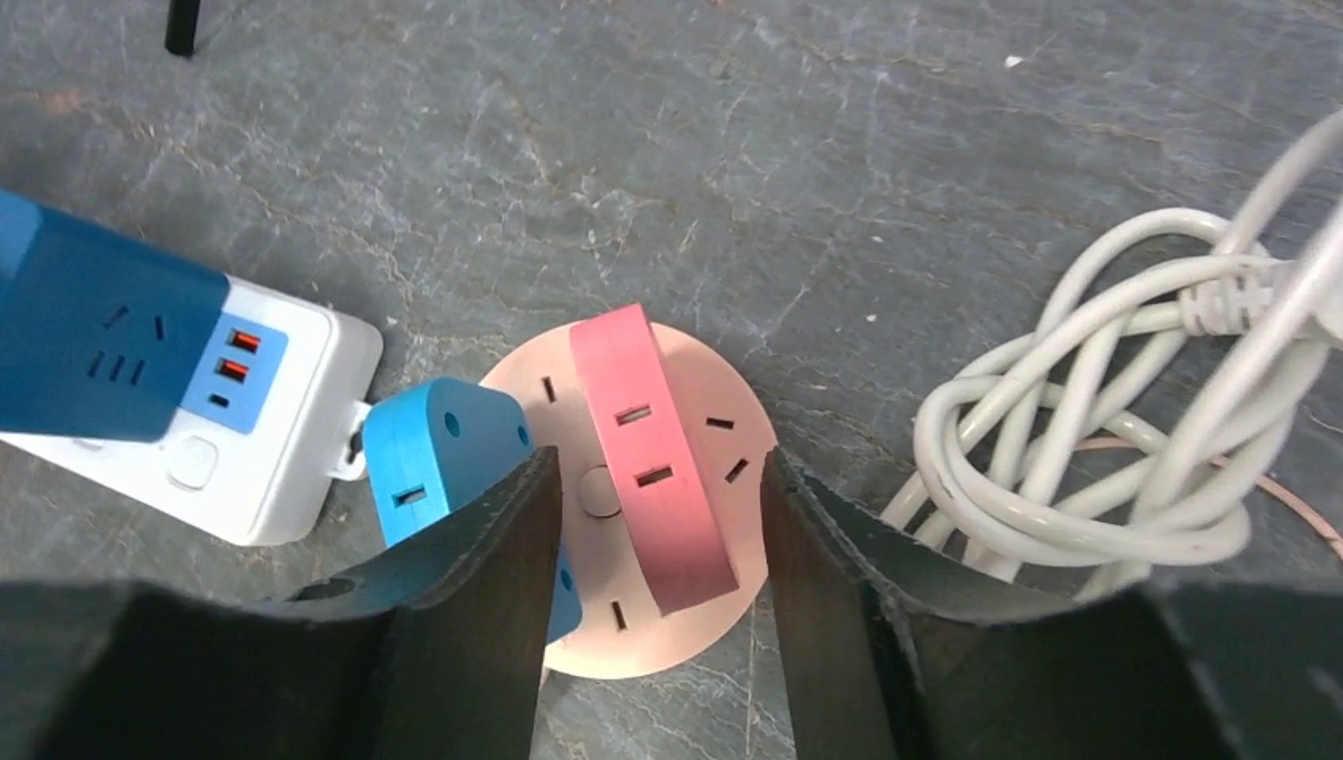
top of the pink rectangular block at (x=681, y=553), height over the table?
Around 8.7 cm.

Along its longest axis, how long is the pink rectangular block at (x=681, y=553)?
Around 6.0 cm.

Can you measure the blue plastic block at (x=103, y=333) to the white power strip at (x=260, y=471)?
Around 5.6 cm.

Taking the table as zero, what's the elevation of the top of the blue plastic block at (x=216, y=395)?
Around 3.1 cm.

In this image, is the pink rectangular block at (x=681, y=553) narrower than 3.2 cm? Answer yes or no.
Yes.

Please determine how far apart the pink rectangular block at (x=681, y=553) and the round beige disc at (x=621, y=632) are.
Around 6.6 cm.

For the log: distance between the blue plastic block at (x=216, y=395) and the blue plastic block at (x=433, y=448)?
Around 12.4 cm.

